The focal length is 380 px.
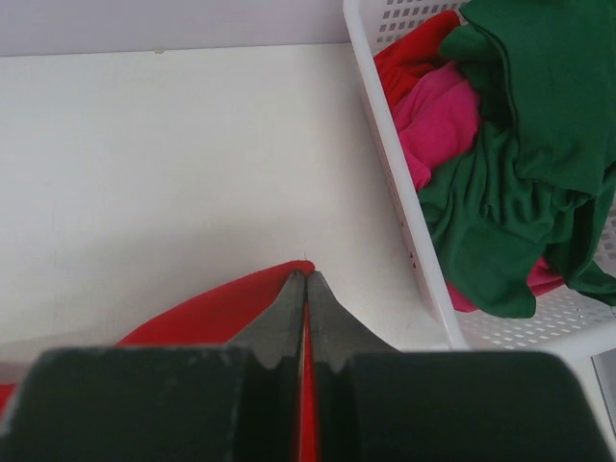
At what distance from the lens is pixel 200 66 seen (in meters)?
0.398

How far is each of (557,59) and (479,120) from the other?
0.062m

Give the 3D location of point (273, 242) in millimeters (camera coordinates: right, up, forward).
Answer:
(-35, -6, 369)

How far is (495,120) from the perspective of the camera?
0.290 m

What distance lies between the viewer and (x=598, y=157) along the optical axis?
10.29 inches

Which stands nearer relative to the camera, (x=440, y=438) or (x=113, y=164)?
(x=440, y=438)

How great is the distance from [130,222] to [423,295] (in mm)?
291

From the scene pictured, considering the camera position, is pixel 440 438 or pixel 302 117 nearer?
pixel 440 438

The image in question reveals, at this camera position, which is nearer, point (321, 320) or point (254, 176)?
point (321, 320)

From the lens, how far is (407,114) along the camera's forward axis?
1.059 feet

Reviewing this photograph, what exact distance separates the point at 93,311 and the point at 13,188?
5.46 inches

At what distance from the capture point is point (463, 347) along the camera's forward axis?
0.267 meters

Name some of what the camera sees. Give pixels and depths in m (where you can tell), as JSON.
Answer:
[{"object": "dark green t-shirt", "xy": [520, 192], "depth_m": 0.285}, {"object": "red t-shirt", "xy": [221, 313]}, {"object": "magenta t-shirt", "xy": [438, 120], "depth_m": 0.301}, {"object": "basket", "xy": [385, 125], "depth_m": 0.299}]

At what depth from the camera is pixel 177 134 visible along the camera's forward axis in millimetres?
378

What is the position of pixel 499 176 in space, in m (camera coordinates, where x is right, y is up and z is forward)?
(0.146, 0.046, 0.288)

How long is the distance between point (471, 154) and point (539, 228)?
93 mm

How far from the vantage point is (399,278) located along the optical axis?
1.244 feet

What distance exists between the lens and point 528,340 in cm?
29.3
